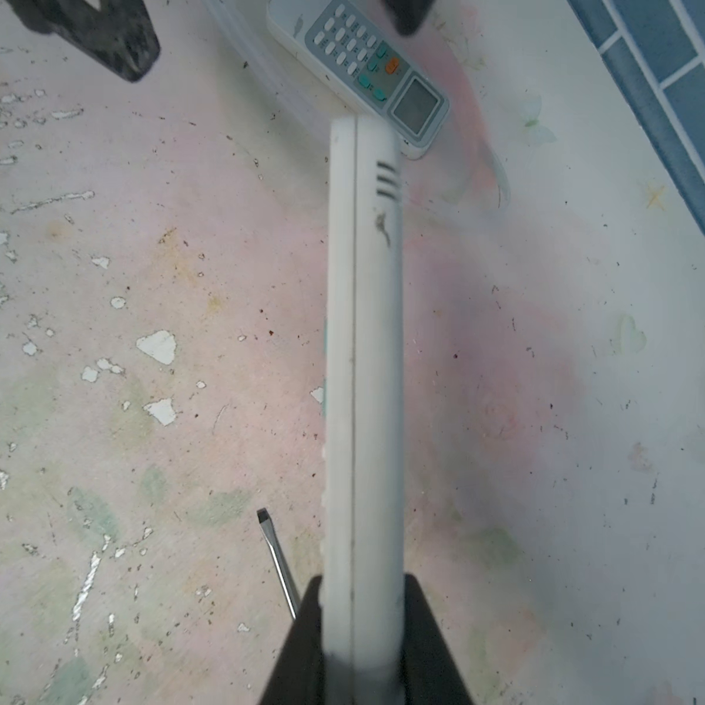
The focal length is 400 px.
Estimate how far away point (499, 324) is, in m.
0.314
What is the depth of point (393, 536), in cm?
6.4
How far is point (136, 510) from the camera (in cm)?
22.3
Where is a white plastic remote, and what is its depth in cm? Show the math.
Pixel: (333, 40)
Opposite edges: (333, 91), (382, 36)
Apparent size = √((382 - 333)² + (91 - 36)²) = 74 px
Physical size ≈ 5.4 cm
Depth = focal length × physical size / apparent size = 400 × 5.4 / 74 = 29.2 cm
